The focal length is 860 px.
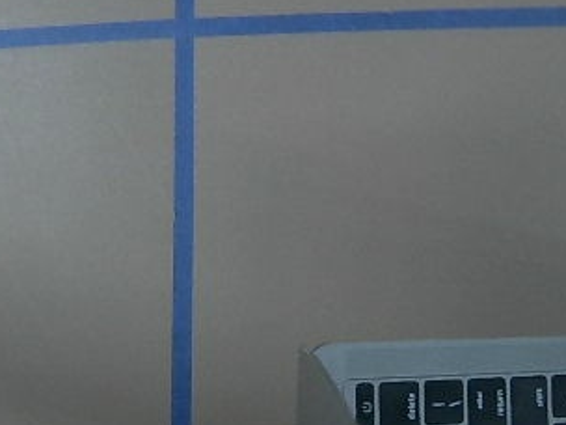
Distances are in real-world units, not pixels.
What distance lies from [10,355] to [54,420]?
1.59 inches

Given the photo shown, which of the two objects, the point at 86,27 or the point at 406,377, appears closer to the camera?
the point at 406,377

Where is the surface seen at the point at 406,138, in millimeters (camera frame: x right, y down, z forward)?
(60, -36, 425)

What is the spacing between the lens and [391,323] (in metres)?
0.41

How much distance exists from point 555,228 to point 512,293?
38 millimetres

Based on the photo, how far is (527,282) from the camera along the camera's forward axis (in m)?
0.41

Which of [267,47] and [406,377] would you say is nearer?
[406,377]

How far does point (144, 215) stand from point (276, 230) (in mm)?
67

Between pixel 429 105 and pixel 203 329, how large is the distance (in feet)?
0.51

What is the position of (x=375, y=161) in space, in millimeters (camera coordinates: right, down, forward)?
(45, -25, 424)

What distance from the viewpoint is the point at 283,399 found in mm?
412

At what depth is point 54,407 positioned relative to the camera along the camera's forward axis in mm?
423

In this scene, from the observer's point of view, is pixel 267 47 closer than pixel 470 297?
No

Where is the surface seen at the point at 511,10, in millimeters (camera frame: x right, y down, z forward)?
(112, -99, 435)

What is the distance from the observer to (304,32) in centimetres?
44.2

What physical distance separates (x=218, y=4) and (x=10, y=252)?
0.17 m

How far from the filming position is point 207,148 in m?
0.43

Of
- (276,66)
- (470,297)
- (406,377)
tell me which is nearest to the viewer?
(406,377)

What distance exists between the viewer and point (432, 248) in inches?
16.33

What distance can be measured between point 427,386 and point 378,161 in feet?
0.39

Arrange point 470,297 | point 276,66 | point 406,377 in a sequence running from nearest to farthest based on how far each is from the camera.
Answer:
point 406,377, point 470,297, point 276,66

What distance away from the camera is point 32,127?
0.45m

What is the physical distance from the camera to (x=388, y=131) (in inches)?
16.80
